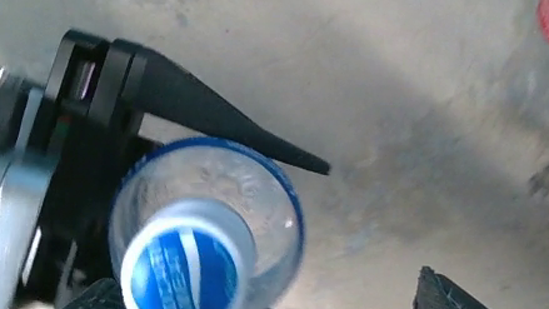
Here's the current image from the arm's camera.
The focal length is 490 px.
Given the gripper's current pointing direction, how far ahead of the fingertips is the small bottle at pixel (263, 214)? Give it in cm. The small bottle at pixel (263, 214): 5.0 centimeters.
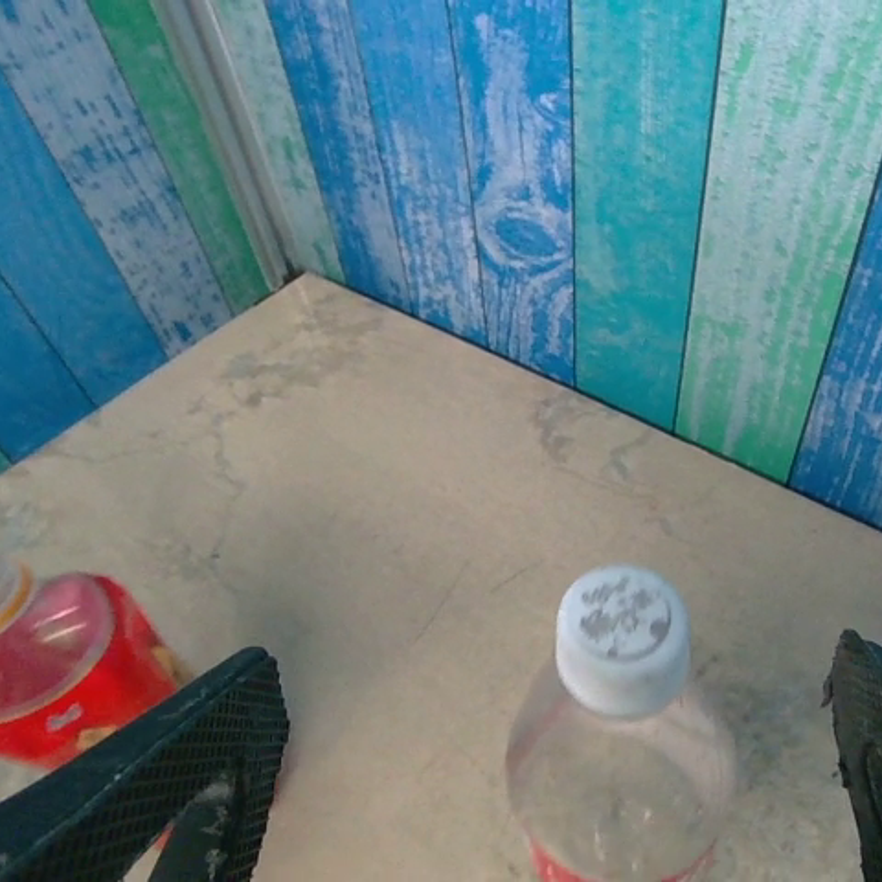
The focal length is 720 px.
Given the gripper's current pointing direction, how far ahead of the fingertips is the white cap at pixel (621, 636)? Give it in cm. The white cap at pixel (621, 636): 4.9 centimeters.
